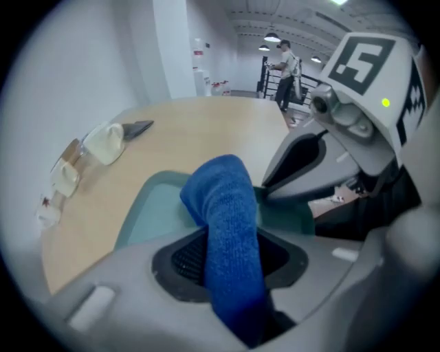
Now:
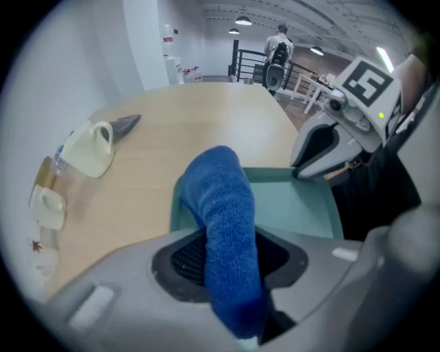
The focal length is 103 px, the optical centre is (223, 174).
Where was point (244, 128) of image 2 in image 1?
[231, 142]
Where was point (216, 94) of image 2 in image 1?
[223, 108]
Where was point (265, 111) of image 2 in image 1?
[263, 126]
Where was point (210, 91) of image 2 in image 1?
[219, 105]
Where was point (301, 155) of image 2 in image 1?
[274, 172]
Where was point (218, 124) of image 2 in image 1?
[209, 136]
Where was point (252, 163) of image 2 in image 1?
hidden
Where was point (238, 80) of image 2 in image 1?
[264, 96]
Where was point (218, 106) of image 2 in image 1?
[217, 120]
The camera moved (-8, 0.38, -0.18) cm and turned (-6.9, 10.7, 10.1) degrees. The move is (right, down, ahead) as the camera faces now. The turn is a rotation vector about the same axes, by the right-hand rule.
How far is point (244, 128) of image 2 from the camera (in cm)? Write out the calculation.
Match in image 1: (231, 142)
Lens distortion: small
With the camera's turn undone = (231, 142) rotated by (6.9, -10.7, -10.1) degrees = (204, 128)
Shift in x = 204 − 244 = -40 px
Pixels from centre = 204 − 223 = -19 px
Depth = (focal length × move right − pixels from centre × move ahead) ÷ shift = (103 × (-8) − (-19) × (-0.18)) ÷ (-40) = (-824 − 3.42) ÷ (-40) = -827.42 ÷ (-40) = 20.7 cm
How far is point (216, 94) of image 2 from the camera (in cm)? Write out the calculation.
Match in image 1: (223, 108)
Lens distortion: too large to triangulate
Depth by eye ≈ 28.6 cm
